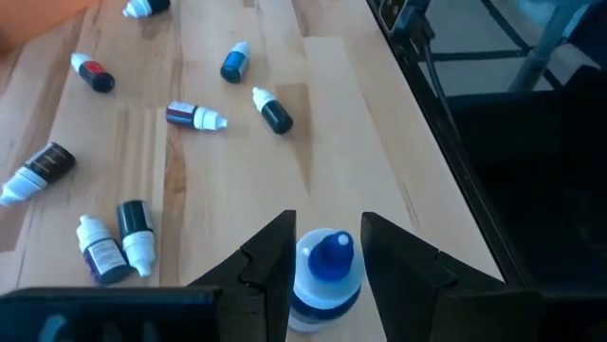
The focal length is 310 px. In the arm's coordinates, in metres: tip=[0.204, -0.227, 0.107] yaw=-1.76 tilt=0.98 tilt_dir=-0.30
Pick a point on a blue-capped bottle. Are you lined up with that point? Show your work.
Blue-capped bottle: at (325, 275)
Spot straight below the gripper: (296, 299)
Gap right in the picture ≈ -0.003 m
Gap up in the picture ≈ -0.016 m (measured in the arm's xy plane; from this camera angle, the point appears above the landing spot)
Picture right, in the arm's axes = (cos(yaw), sin(yaw)) = (cos(-1.76), sin(-1.76)) = (-0.188, -0.982)
Picture up, in the arm's axes = (-sin(yaw), cos(yaw)) = (0.982, -0.188)
Move = gap right * picture right + gap up * picture up = -0.003 * (-0.188, -0.982) + (-0.016) * (0.982, -0.188) = (-0.015, 0.006) m
New position = tip + move = (0.204, -0.227) + (-0.015, 0.006) = (0.189, -0.221) m
Distance to move = sqrt((-0.015)^2 + 0.006^2) = 0.016 m
Lined up (within 0.02 m)? 0.016 < 0.02, so yes
